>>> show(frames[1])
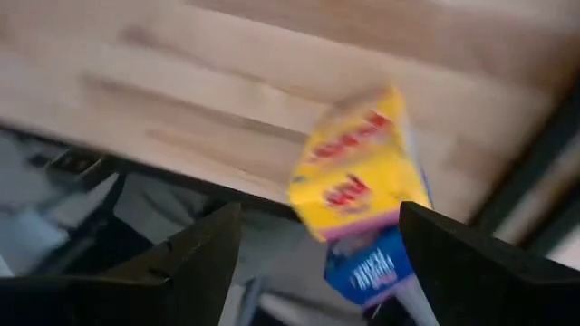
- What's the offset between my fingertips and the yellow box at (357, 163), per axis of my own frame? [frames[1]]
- 2.1 cm right / 0.2 cm up / 4.7 cm forward
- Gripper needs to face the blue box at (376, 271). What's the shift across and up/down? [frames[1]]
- 3.8 cm right / 6.8 cm down
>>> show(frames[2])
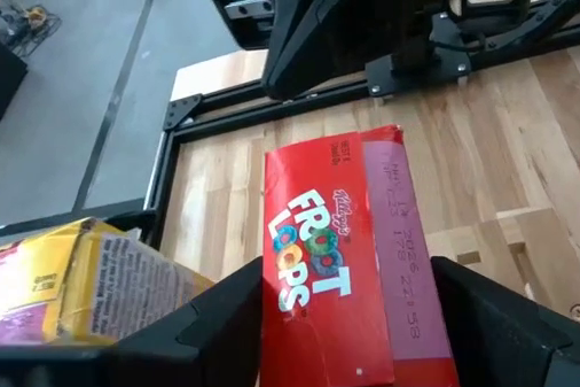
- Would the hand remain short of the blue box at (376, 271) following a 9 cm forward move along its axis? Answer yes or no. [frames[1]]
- no
